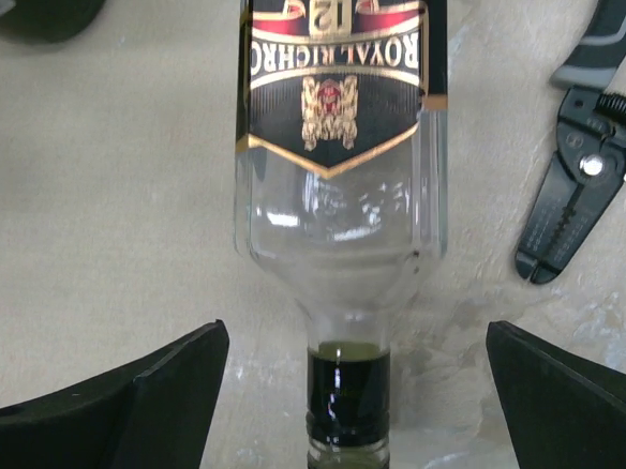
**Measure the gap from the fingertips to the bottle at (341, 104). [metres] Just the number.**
0.070

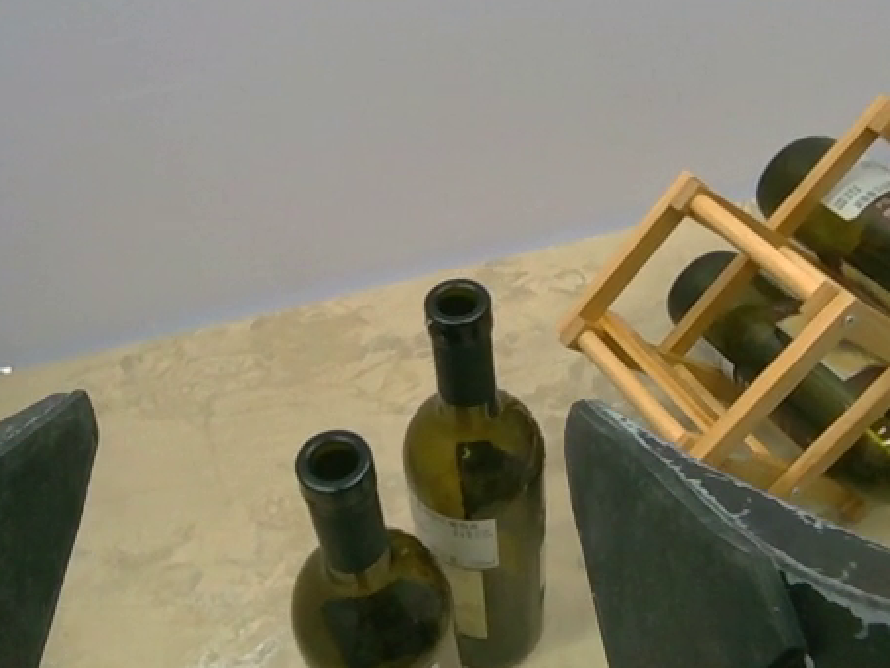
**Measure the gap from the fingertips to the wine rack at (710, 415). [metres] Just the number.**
0.383

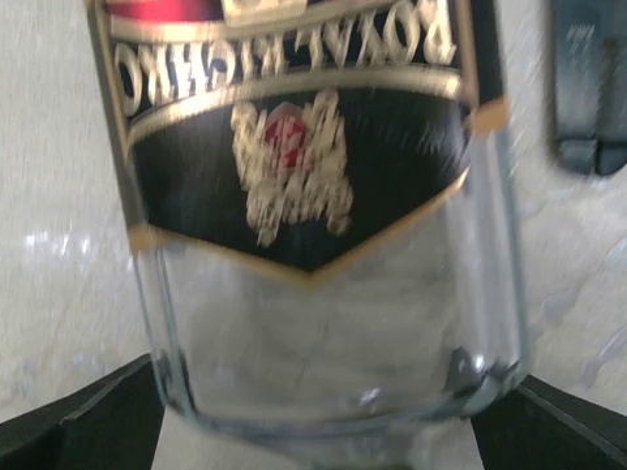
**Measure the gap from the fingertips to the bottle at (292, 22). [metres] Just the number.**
0.093

